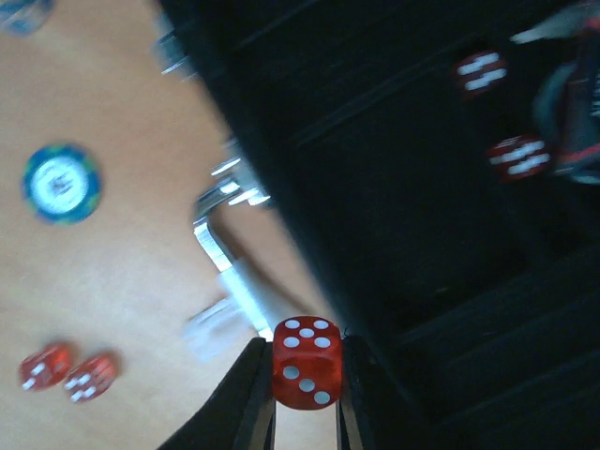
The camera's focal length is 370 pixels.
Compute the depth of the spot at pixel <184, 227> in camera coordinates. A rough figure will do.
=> 7 in
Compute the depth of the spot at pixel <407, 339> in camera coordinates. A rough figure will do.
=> 7 in
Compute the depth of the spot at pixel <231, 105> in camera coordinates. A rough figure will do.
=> 6 in
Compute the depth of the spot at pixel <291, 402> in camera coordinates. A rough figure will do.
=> 3 in
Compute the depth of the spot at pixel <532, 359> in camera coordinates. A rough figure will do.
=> 7 in
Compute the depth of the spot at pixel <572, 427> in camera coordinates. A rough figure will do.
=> 7 in
